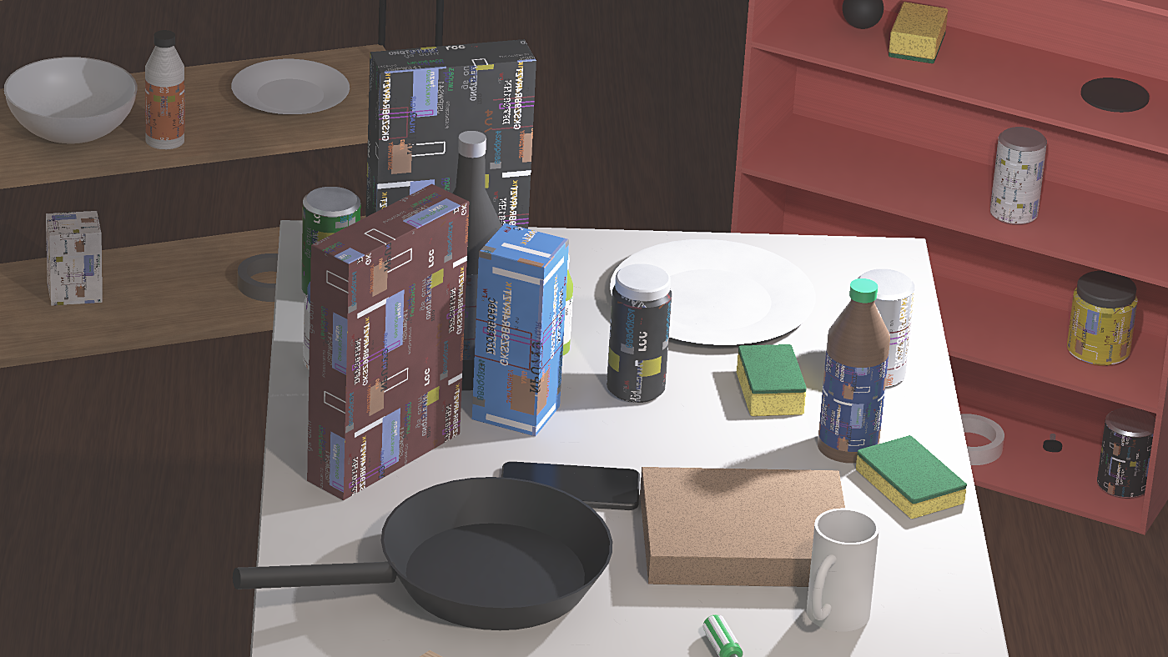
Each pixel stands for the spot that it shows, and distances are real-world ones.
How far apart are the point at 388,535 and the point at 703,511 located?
338mm

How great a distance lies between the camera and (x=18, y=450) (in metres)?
5.727

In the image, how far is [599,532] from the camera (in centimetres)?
426.2

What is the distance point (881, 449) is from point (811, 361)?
230 mm

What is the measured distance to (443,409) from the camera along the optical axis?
443.5cm

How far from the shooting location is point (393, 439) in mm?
4383

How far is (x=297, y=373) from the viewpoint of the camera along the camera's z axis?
457.0cm

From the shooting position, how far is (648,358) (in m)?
4.516

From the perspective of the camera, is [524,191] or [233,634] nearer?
[524,191]

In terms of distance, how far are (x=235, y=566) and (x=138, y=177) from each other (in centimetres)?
108.1

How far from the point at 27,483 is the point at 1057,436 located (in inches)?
57.84

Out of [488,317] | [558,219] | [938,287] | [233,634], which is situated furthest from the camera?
[558,219]

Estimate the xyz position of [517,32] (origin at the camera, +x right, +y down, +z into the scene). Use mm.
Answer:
(-112, -499, 6894)

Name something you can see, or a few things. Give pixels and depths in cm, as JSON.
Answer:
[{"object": "mug", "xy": [842, 569], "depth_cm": 415.6}, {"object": "box", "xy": [520, 328], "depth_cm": 442.0}]

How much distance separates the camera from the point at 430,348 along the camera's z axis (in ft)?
14.347

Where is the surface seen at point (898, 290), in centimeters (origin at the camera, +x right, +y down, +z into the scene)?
(35.1, -4.2, 455.0)

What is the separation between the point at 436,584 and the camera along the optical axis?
422.4cm

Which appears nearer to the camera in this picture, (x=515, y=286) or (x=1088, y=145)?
(x=515, y=286)
